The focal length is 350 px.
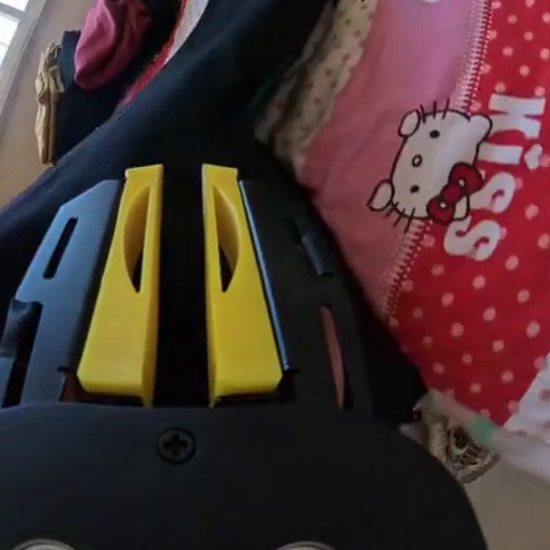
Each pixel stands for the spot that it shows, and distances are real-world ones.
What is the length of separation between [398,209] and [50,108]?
0.752 metres

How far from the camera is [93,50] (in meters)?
0.502

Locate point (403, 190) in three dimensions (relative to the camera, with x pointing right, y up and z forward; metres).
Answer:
(0.084, 0.049, 0.218)

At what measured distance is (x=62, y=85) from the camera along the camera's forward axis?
23.23 inches

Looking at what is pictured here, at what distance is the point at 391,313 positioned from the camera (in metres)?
0.231

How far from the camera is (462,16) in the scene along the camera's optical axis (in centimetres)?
18.5

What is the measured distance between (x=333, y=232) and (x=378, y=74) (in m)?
0.123

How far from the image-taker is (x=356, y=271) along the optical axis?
246mm

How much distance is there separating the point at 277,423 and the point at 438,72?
23.5 centimetres

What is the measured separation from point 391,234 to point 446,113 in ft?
0.275

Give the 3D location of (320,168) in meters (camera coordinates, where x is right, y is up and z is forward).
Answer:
(0.037, 0.079, 0.262)

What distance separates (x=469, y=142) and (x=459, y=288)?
0.274 ft

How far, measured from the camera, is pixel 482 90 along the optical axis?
0.594 feet

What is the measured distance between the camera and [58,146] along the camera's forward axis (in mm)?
659

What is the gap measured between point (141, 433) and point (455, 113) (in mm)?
229

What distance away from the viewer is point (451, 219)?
199mm

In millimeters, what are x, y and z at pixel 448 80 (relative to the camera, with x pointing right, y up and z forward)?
(121, 114, 195)

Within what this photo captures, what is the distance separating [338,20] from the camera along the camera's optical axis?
0.269m
